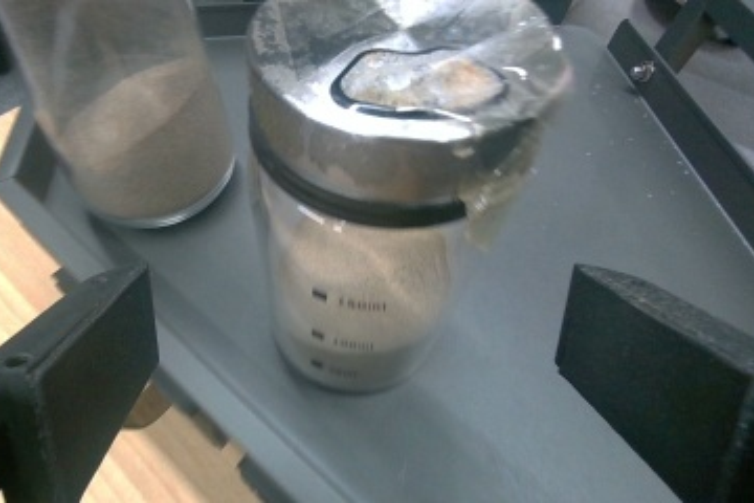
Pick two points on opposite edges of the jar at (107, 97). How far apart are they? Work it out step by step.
True size ≈ 6.0 cm
Opposite edges: (41, 129), (204, 53)
Apparent size = √((204 - 41)² + (129 - 53)²) = 180 px
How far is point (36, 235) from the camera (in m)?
0.16
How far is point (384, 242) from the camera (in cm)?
8.6
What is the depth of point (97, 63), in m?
0.12
